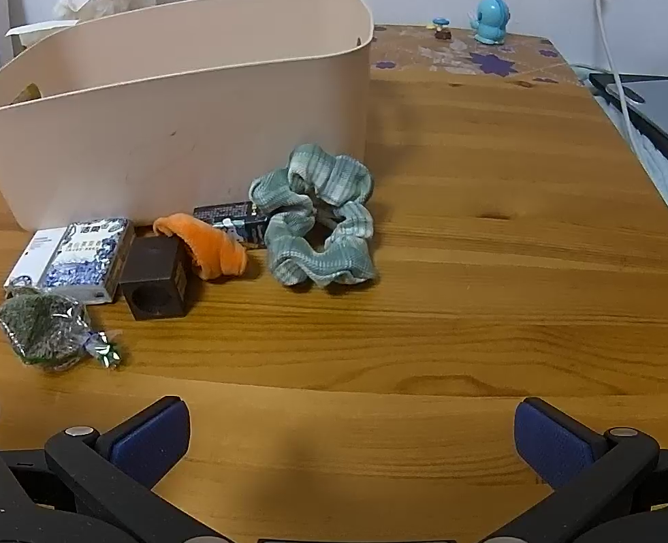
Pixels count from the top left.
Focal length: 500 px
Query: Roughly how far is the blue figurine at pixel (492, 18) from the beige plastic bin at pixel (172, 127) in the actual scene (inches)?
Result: Best guess: 20.3 in.
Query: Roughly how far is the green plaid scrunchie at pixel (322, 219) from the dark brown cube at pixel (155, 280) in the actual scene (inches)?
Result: Best guess: 4.5 in.
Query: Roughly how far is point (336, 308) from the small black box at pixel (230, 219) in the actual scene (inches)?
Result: Best guess: 3.6 in.
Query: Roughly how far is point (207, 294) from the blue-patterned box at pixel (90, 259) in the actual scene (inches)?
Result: Best guess: 3.2 in.
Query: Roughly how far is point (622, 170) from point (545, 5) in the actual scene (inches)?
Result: Best guess: 16.0 in.
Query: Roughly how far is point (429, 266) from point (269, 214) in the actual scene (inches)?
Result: Best guess: 4.1 in.
